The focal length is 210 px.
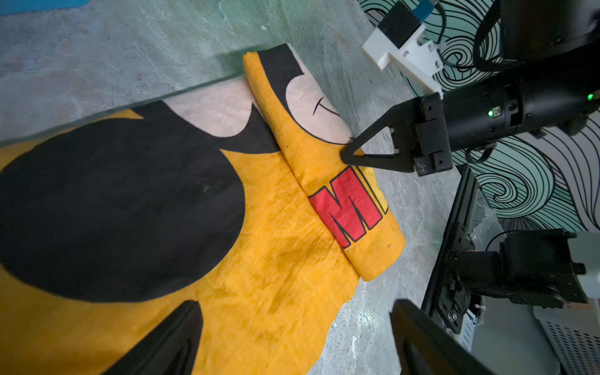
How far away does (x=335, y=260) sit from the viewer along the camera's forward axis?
0.816 feet

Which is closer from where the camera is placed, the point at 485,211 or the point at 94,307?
the point at 94,307

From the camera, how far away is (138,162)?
17.4 centimetres

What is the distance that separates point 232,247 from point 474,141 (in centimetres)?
25.0

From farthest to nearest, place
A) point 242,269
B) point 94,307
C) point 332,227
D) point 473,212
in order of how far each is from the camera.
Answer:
1. point 473,212
2. point 332,227
3. point 242,269
4. point 94,307

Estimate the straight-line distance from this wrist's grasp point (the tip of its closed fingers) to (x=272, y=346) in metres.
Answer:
0.13

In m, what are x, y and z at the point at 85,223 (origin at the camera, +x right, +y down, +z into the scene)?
(-0.151, 0.024, 0.149)

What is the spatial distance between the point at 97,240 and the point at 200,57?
0.20 meters

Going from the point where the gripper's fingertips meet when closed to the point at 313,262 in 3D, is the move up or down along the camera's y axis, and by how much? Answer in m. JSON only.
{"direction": "down", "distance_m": 0.026}

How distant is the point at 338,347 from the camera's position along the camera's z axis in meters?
0.23

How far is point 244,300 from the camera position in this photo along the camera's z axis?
19.1cm

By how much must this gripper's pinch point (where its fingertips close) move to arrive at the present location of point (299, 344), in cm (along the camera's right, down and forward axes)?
(0.2, 9.2, 11.0)

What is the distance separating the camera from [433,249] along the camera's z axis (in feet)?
1.24

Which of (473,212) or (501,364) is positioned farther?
(473,212)

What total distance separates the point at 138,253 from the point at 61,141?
9.5 cm

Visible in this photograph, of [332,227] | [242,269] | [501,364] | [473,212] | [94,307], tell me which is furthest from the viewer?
[473,212]

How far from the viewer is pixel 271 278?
0.21m

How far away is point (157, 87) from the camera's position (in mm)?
206

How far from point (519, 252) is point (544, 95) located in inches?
9.79

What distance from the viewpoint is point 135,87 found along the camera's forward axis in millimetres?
196

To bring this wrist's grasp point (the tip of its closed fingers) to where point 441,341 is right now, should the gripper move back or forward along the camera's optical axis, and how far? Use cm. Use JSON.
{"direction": "back", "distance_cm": 2.8}

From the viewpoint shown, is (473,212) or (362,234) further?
(473,212)

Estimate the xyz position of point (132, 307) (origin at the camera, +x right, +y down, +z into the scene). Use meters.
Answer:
(-0.120, 0.081, 0.153)

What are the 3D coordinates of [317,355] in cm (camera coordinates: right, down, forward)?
(2.0, 15.9, 21.4)

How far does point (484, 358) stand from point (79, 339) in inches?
22.30

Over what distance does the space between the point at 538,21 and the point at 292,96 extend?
0.667ft

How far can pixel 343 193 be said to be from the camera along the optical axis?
0.25 meters
